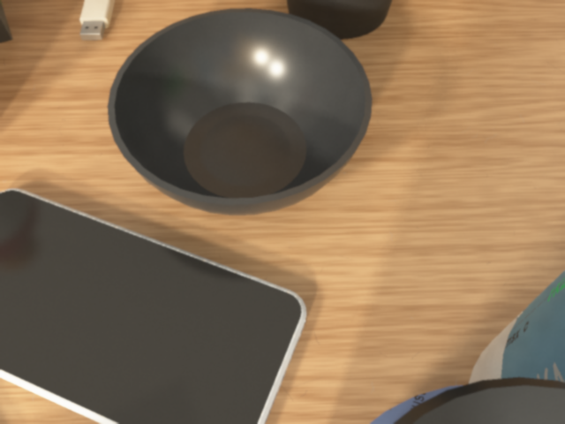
Which is closest to the camera between the USB stick at x=95, y=18 and point x=15, y=334?
[1] point x=15, y=334
[2] the USB stick at x=95, y=18
[1] point x=15, y=334
How much distance separates the camera from the bowl at x=240, y=109?
[1] 28.8 centimeters
[2] 52.1 centimeters
[3] 94.2 centimeters
[4] 170.2 centimeters
[1] 28.8 centimeters
Figure out the depth difference between point x=235, y=154 and the closer point x=3, y=276
[1] 8.0 centimeters
[2] 2.0 centimeters
[3] 4.0 centimeters
[4] 15.7 centimeters
[3] 4.0 centimeters
How much larger is the depth of point x=322, y=150 than that of point x=142, y=366?
[1] 2.6 centimeters
[2] 5.2 centimeters
[3] 10.7 centimeters
[2] 5.2 centimeters
Along the viewing direction, how far away is point x=344, y=137?
[1] 6.7 centimeters
[2] 25.4 centimeters
[3] 13.1 centimeters
[2] 25.4 centimeters
Does the gap between the lens and point x=249, y=109 exceed 60 centimeters?
[1] No
[2] Yes
[1] No
Estimate the distance that separates the bowl at x=240, y=109 and the USB stick at x=95, y=18.
[1] 6.0 centimeters
[2] 38.6 centimeters
[3] 20.8 centimeters
[4] 11.2 centimeters
[4] 11.2 centimeters
